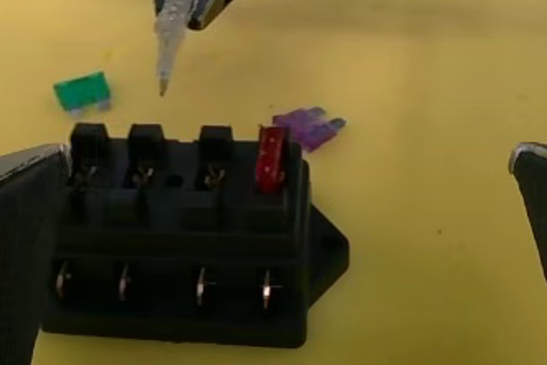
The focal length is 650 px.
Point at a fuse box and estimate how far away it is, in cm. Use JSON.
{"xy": [189, 237], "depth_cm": 14.2}
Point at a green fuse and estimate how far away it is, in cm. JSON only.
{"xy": [83, 91], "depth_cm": 23.1}
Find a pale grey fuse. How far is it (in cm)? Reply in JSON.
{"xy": [167, 43], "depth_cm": 12.0}
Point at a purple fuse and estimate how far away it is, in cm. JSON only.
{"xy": [308, 127], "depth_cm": 20.6}
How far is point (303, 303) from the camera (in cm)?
14.4
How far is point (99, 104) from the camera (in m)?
0.23
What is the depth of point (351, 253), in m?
0.16
